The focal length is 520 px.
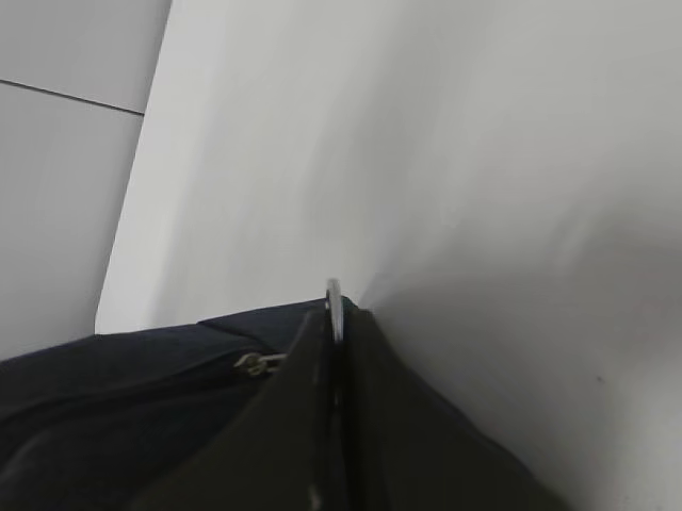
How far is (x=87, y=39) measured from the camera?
2.190 feet

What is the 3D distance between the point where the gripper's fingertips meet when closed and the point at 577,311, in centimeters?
8.4

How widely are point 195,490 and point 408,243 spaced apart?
0.182 m

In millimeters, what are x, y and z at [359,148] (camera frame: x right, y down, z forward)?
(9, -46, 277)

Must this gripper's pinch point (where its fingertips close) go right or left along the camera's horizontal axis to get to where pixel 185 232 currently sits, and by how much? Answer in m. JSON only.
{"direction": "left", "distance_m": 0.149}

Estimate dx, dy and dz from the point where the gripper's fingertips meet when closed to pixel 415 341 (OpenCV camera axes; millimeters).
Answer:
(31, 19, 99)

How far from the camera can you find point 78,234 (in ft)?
2.556

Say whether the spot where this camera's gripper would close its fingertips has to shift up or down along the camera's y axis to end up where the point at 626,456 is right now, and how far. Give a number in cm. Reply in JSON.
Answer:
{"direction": "down", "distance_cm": 3.5}

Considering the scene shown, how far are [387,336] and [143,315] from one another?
0.430 m

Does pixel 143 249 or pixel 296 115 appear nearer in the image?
pixel 296 115

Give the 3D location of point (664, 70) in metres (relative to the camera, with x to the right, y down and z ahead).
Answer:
(0.093, -0.048, 0.152)

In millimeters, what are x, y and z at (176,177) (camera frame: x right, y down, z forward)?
(-176, -62, 554)

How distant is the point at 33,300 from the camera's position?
0.791m

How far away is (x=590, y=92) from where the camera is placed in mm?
171

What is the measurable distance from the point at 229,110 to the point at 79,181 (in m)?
0.407

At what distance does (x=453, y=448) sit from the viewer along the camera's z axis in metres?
0.068

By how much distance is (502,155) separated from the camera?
0.644ft

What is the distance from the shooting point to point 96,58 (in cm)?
68.2

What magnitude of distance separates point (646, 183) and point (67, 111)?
0.721 m

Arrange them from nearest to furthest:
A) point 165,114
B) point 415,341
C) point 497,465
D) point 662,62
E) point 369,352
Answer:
point 497,465 → point 369,352 → point 662,62 → point 415,341 → point 165,114

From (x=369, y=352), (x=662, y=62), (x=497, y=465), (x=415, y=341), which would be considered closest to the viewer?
(x=497, y=465)

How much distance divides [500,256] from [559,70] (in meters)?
0.067

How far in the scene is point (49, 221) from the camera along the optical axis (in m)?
0.750

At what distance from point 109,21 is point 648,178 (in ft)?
2.274

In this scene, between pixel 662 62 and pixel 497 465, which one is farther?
pixel 662 62

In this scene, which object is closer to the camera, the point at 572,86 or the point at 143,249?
the point at 572,86

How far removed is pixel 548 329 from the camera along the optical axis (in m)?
0.170
